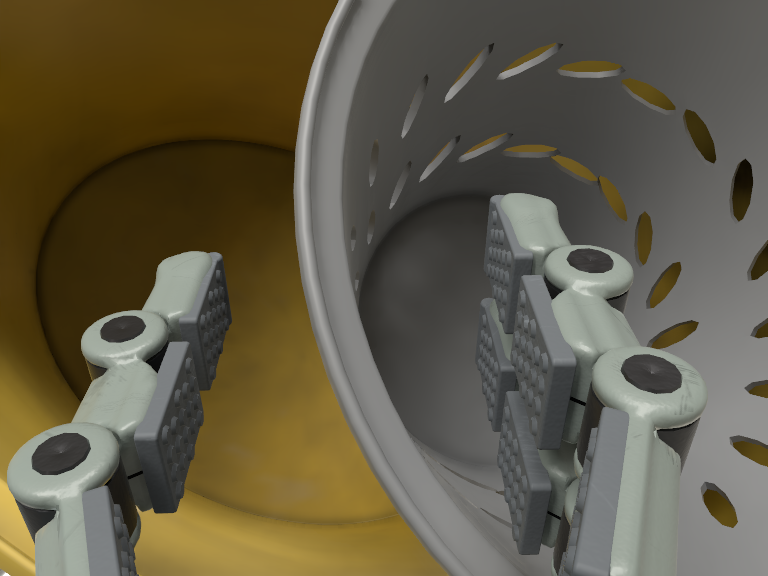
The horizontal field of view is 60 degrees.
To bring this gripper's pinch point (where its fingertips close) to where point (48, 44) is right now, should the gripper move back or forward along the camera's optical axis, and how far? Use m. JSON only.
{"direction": "forward", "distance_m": 0.143}

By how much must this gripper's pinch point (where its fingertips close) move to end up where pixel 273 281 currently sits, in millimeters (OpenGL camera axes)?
(-64, 7, -277)

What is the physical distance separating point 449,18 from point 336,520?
11.92 inches

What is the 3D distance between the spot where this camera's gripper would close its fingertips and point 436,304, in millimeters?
143

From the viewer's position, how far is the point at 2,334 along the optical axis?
0.276 meters

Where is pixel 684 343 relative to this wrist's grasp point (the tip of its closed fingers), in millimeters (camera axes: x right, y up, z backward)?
(131, -20, -132)

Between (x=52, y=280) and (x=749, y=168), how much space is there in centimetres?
35.9

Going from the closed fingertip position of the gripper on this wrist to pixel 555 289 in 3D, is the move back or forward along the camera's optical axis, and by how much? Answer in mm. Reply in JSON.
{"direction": "back", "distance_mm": 31}

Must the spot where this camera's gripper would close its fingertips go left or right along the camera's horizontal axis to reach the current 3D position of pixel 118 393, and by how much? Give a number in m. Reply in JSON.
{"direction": "left", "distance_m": 0.037}

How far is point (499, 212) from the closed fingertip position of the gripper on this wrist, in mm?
37

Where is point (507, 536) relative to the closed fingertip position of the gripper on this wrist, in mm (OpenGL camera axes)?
(39, -62, -29)

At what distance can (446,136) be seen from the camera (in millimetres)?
256

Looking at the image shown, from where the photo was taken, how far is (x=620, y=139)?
0.270m

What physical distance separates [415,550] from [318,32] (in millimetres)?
261

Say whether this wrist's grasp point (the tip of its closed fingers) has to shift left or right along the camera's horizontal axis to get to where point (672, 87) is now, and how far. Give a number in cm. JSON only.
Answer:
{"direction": "right", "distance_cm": 11.3}

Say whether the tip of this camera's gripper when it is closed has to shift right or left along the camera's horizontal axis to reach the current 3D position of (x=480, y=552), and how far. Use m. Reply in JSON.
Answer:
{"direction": "right", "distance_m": 0.025}

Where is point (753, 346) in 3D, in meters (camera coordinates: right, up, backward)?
(0.140, -0.022, -0.254)

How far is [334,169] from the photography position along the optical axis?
0.142 m

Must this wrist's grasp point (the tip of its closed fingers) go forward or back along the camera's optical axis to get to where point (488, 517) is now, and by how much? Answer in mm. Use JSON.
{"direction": "forward", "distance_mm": 40}

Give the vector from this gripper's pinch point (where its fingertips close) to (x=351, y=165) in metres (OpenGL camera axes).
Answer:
(-0.002, 0.034, -0.021)
